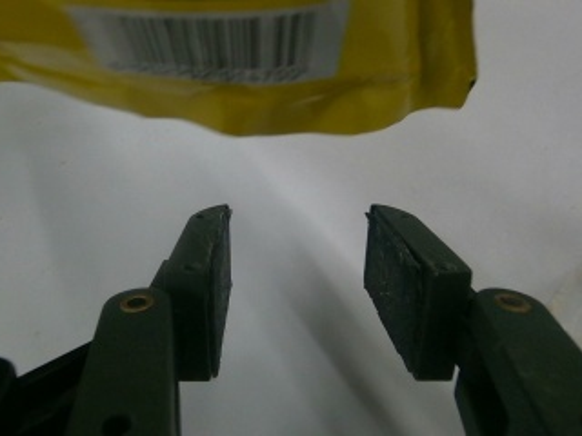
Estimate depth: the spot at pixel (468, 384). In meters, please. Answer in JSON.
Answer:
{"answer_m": 0.069}
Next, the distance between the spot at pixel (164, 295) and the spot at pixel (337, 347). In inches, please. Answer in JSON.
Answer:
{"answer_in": 2.9}
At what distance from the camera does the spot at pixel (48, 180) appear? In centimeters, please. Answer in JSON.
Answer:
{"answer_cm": 19.0}
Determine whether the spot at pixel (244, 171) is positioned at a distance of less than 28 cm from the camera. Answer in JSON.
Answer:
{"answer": true}
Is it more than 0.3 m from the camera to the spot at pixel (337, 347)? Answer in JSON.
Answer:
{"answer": false}
